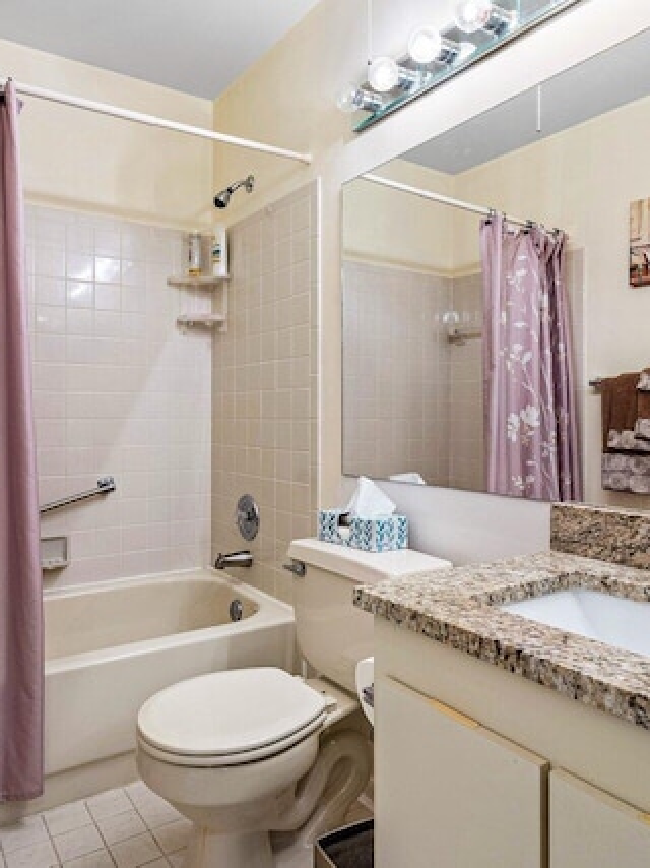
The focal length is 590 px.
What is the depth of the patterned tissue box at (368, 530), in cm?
156.3
